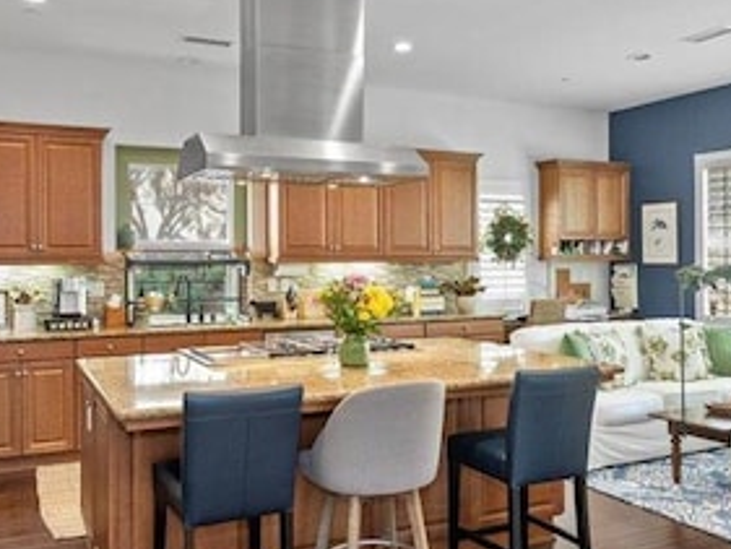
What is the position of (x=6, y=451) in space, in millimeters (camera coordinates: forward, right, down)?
(5477, -2373, 1169)

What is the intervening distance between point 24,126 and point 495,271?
442 centimetres

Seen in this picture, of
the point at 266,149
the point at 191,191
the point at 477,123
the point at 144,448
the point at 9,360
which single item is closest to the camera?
the point at 144,448

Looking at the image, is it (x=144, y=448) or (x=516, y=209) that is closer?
(x=144, y=448)

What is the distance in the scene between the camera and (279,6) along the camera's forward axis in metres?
4.24

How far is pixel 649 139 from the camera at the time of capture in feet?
26.7

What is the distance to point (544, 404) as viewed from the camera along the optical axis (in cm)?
327

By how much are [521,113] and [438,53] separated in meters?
2.19

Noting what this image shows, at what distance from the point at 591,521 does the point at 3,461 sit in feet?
12.5

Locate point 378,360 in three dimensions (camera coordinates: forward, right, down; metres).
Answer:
(4.13, 0.07, 0.43)

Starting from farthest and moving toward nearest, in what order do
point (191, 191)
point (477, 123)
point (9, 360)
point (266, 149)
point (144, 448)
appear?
point (477, 123), point (191, 191), point (9, 360), point (266, 149), point (144, 448)

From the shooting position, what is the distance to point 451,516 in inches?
148

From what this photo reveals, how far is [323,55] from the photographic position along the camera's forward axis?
14.2ft

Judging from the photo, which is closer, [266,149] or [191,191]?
[266,149]

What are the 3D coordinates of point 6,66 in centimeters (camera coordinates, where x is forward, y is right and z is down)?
(609, -265, -154)

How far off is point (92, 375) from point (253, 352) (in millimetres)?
948

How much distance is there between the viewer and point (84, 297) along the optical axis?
20.2ft

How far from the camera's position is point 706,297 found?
7.52 m

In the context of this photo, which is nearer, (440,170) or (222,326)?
(222,326)

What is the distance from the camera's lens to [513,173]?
814 cm

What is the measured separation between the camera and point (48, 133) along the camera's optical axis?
5.95m

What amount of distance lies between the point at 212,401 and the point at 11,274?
3987mm

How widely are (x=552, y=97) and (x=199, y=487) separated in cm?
611
